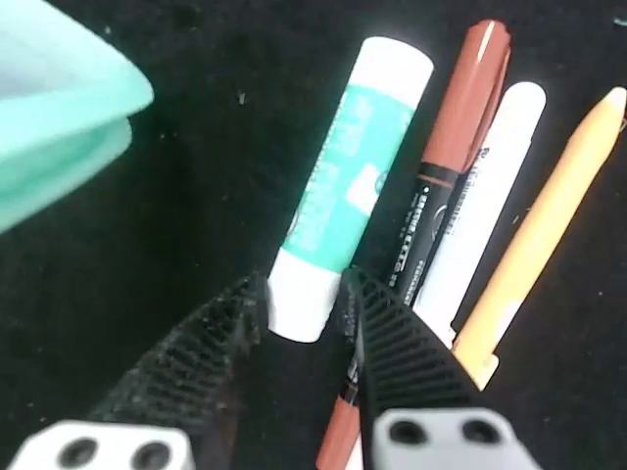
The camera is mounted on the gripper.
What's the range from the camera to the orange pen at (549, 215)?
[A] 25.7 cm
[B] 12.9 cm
B
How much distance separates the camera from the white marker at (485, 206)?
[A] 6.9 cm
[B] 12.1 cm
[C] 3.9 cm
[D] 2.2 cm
B
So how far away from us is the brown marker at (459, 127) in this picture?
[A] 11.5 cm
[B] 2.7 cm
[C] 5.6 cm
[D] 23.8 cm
A
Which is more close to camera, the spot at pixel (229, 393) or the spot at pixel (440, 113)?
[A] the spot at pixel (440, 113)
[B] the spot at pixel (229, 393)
B
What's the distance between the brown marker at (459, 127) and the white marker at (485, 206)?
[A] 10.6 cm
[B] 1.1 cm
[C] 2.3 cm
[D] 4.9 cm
C
